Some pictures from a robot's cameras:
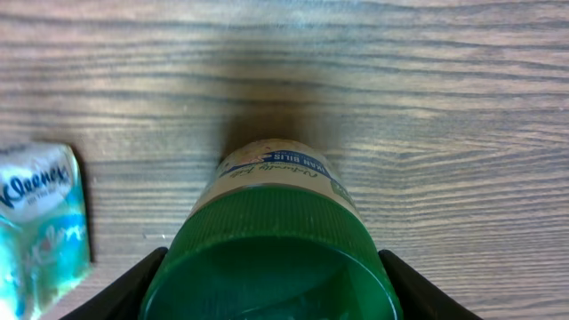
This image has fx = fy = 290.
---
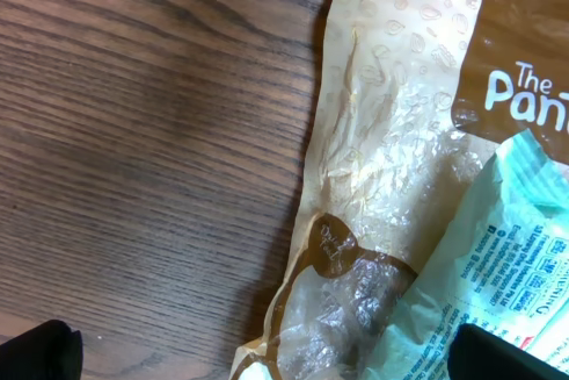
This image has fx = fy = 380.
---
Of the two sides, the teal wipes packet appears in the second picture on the right.
